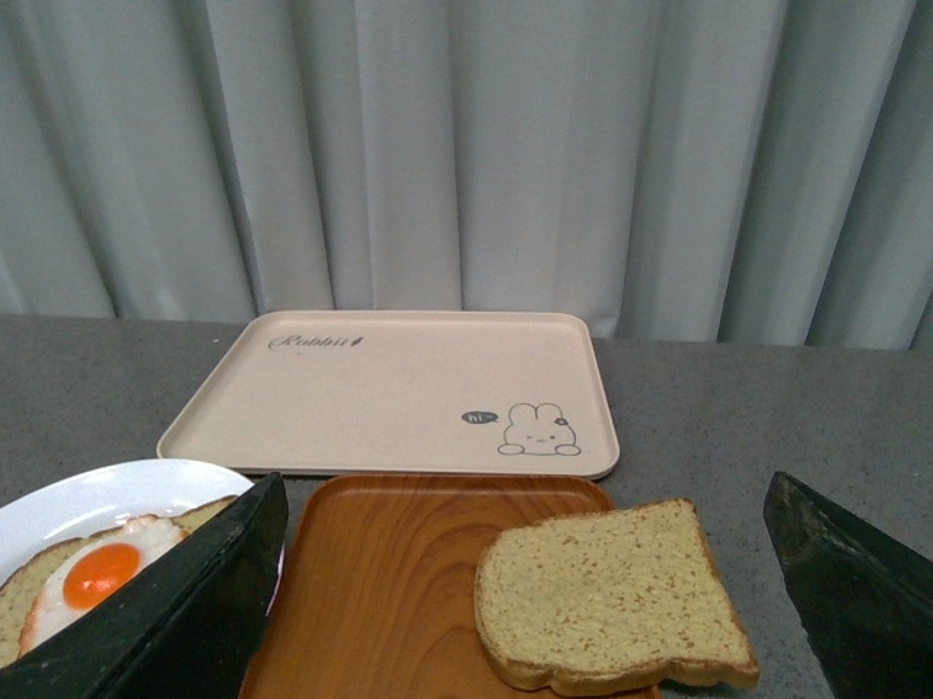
If the bottom bread slice at <604, 603> were nudged slightly to the right in the image, would the gap between it and the fried egg at <108, 561> in the photo shrink?
A: no
B: yes
A

To keep the bottom bread slice at <604, 603> from colliding with the fried egg at <108, 561>, which sideways direction in the image should it not be moved, right or left?
A: right
B: left
B

